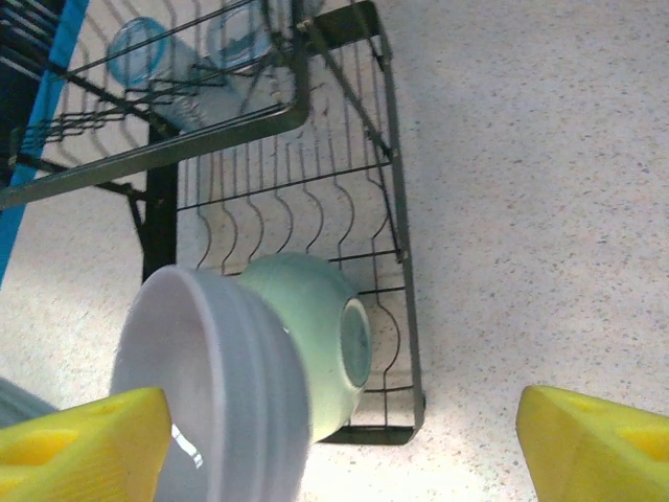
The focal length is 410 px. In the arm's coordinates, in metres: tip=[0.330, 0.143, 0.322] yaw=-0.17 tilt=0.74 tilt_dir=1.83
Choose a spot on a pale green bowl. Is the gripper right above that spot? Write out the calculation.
Pale green bowl: pixel (319, 329)
Where the gripper would land: (460, 355)
Gap right in the image ~ -0.081 m
Gap up in the image ~ 0.022 m
Image right, in the arm's axes = (cos(yaw), sin(yaw)) = (cos(-0.17), sin(-0.17)) = (0.986, -0.169)
Image up, in the arm's axes = (-sin(yaw), cos(yaw)) = (0.169, 0.986)
Move = gap right * image right + gap up * image up = -0.081 * (0.986, -0.169) + 0.022 * (0.169, 0.986) = (-0.076, 0.035) m
Goal = tip + move = (0.330, 0.143) + (-0.076, 0.035) = (0.254, 0.178) m
Length of the move = sqrt((-0.076)**2 + 0.035**2) = 0.084 m
Lined up (within 0.02 m)? 0.084 >= 0.02, so no
